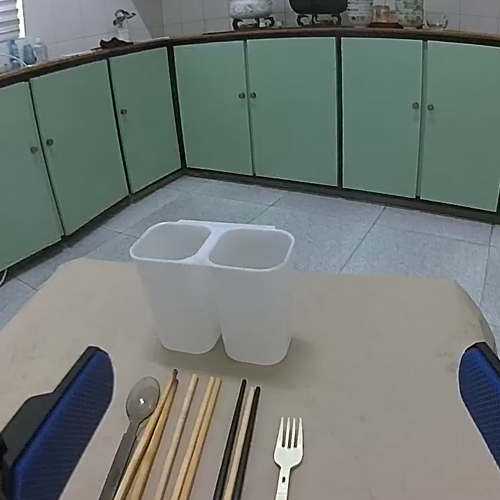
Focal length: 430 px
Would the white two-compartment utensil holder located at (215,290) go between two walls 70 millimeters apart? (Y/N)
N.
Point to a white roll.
I can't see the white roll here.
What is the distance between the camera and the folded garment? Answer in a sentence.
I'd need a view that shows the folded garment, and this one doesn't.
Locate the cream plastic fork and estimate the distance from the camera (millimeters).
(282,489), 287 millimeters
